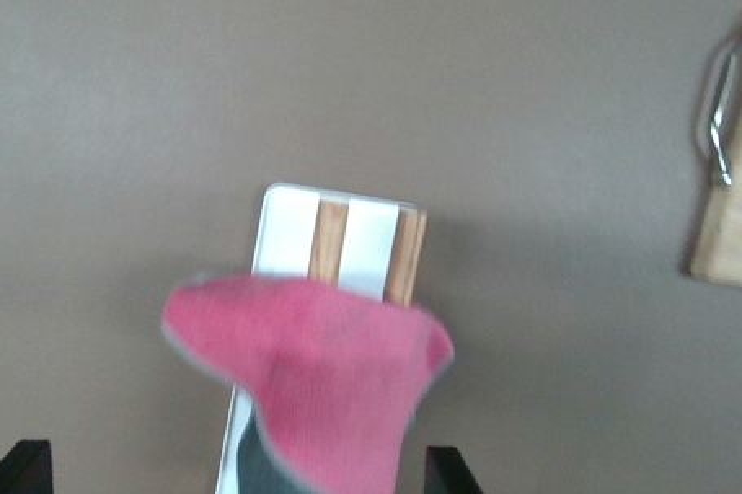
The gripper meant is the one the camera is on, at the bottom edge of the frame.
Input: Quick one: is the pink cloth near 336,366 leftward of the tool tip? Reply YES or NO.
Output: NO.
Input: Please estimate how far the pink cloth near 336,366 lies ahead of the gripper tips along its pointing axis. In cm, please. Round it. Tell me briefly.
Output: That'd be 13 centimetres.
